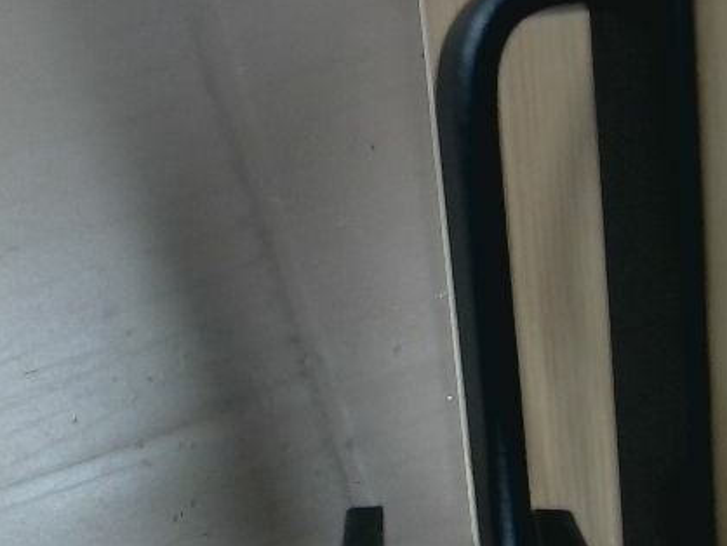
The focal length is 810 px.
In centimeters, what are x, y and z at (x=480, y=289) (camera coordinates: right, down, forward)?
(1.9, 0.3, 12.8)

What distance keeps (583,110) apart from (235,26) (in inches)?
9.12

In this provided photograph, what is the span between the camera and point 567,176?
7.13 inches

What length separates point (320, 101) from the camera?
14.71 inches

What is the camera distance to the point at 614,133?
0.158 meters

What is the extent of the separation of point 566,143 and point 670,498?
3.08 inches

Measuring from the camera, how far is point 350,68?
373 mm

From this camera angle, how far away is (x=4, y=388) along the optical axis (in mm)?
373

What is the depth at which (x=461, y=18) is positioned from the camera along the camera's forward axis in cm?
13.2

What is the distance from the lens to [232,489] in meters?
0.399

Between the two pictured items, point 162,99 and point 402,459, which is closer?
point 162,99

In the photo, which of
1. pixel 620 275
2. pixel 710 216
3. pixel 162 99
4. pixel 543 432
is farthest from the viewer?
pixel 162 99

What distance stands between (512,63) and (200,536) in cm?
29.5

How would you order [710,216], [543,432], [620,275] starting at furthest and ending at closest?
[543,432] → [620,275] → [710,216]

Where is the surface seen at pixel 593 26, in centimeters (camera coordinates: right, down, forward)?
(4.5, -4.8, 15.8)

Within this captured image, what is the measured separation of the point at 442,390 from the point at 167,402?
0.444 ft

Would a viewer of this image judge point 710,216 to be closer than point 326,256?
Yes

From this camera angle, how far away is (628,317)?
162 millimetres

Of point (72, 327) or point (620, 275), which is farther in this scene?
point (72, 327)

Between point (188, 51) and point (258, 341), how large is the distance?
0.447 ft

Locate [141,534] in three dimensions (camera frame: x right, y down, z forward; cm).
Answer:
(-10.9, 12.9, 39.6)

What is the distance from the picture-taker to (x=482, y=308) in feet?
0.421

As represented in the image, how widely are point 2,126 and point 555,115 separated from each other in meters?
0.265
